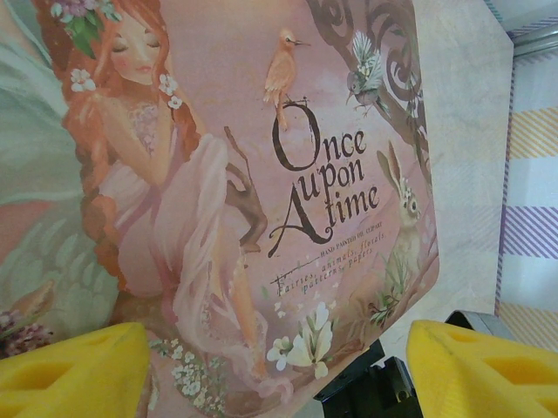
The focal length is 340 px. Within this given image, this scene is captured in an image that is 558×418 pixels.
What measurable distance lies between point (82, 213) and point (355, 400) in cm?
21.3

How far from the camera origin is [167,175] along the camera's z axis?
0.327ft

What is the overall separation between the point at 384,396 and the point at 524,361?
6.80 inches

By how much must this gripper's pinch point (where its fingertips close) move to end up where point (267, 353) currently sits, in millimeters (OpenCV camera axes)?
(-3, 19, 35)

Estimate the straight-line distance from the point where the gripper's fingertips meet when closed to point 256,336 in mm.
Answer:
34

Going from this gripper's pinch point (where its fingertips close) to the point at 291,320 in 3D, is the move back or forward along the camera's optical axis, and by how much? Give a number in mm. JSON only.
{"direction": "forward", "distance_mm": 42}

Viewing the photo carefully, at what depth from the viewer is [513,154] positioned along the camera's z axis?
0.629 metres

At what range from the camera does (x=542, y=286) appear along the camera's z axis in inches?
22.71

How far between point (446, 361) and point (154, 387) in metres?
0.079

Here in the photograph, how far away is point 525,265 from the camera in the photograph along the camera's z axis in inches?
23.54

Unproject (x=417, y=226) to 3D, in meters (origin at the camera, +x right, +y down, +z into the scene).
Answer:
(0.083, 0.010, 0.197)

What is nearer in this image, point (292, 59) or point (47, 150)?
point (47, 150)

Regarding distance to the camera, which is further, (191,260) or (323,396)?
(323,396)

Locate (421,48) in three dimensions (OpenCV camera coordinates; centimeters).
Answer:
(16.1, -17.7, 37.1)

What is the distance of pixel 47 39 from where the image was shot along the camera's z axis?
79 millimetres

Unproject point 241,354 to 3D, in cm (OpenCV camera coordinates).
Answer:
(-1.2, 5.1, 12.0)

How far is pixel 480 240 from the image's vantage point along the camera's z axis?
508mm

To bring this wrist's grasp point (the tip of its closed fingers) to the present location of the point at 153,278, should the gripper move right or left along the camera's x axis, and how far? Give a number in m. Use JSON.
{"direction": "left", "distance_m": 0.035}

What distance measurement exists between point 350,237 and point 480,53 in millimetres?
482

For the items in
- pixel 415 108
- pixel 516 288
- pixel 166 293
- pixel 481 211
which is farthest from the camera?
pixel 516 288

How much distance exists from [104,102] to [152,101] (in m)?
0.013

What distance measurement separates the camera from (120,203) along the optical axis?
0.091 meters

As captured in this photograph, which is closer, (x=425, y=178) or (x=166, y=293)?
(x=166, y=293)

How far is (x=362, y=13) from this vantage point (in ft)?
0.518

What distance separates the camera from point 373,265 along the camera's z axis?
0.171 m

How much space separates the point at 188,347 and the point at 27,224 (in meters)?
0.057

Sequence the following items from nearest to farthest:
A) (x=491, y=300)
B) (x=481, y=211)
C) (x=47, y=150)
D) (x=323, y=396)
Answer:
(x=47, y=150)
(x=323, y=396)
(x=481, y=211)
(x=491, y=300)
